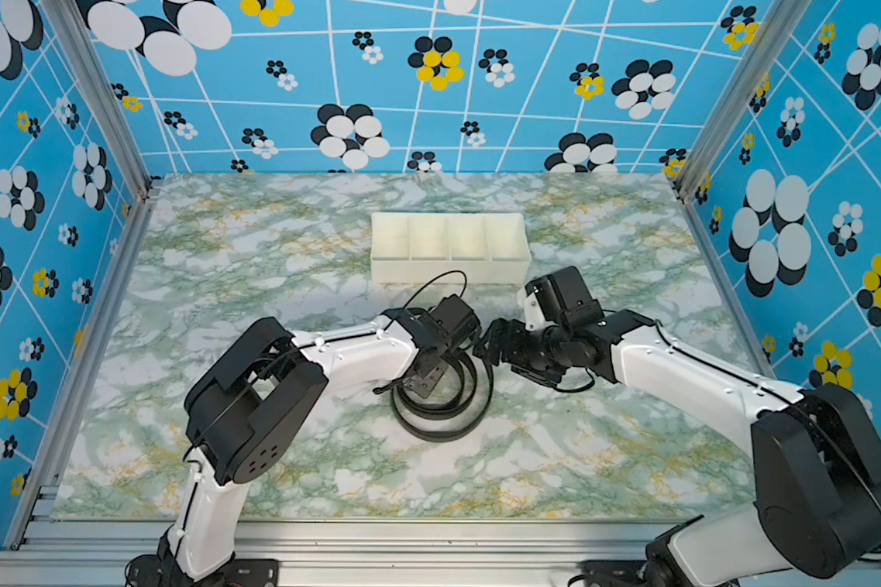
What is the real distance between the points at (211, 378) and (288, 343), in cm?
7.8
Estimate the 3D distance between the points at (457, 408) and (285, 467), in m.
0.277
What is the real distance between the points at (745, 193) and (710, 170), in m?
0.125
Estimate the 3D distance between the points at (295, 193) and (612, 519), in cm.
81.6
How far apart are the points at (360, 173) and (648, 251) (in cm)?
60.9
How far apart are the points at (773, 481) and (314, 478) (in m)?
0.593
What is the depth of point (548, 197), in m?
1.210
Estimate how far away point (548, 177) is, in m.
1.249
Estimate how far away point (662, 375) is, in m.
0.576
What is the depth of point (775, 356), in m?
0.994
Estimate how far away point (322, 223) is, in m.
1.165
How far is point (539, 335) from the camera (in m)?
0.783
